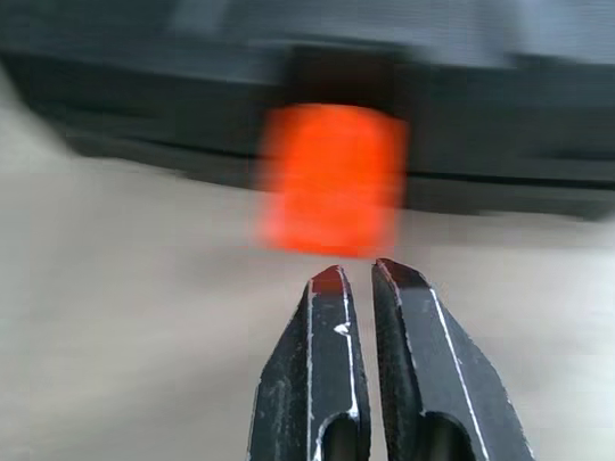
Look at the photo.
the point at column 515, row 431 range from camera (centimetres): 6
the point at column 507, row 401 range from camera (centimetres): 6
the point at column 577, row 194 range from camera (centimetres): 14
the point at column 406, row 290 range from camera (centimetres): 8
